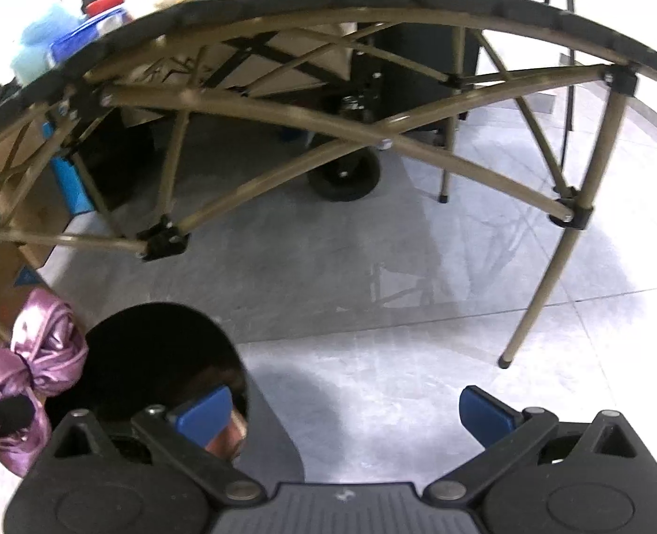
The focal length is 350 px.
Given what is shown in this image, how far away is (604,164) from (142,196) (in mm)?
1104

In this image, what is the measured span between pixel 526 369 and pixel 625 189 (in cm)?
84.9

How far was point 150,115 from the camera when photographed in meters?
0.708

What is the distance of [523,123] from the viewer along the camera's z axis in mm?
1106

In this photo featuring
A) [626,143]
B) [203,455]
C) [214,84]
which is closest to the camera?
[203,455]

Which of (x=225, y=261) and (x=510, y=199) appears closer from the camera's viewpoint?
(x=225, y=261)

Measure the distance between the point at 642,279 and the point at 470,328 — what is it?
510 millimetres

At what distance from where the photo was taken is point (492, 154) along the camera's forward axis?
0.942 metres

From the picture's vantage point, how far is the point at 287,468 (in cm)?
31.8

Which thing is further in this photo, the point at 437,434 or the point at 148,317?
the point at 437,434

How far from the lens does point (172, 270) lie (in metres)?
0.727

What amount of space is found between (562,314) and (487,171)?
1.533 feet

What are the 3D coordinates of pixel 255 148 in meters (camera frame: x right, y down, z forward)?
(-0.233, -0.380, 1.058)

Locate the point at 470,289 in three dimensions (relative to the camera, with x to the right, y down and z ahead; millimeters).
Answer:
(262, 38, 613)

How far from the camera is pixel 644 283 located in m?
0.573

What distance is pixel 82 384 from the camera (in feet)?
0.890

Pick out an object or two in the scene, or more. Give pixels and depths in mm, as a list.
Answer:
- pale tiled floor (392, 258): 682 mm

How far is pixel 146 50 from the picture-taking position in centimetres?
16.2
